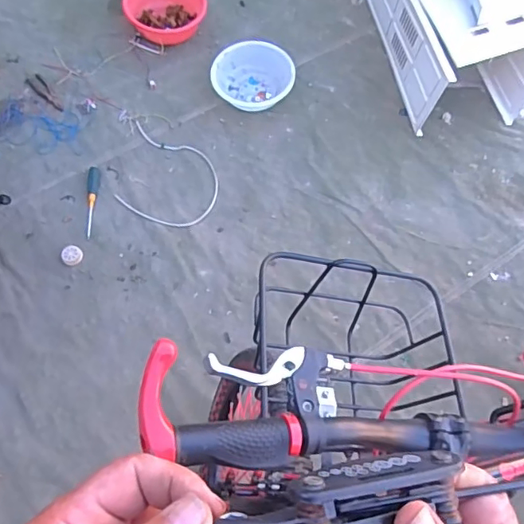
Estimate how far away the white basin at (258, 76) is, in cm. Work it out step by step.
Edge pixels: (210, 75), (296, 75)
Actual size parallel to the image plane: about 25.1 cm
Size in pixels = 296 - 210 = 86 px
Focal length: about 530 px
Distance = focal length * actual size / size in pixels = 530 * 25.1 / 86 = 154.7 cm
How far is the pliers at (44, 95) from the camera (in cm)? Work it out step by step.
Edge pixels: (30, 76), (62, 111)
Actual size parallel to the image plane: about 13.6 cm
Size in pixels = sqrt((62 - 30)^2 + (111 - 76)^2) = 47 px
Distance = focal length * actual size / size in pixels = 530 * 13.6 / 47 = 153.4 cm
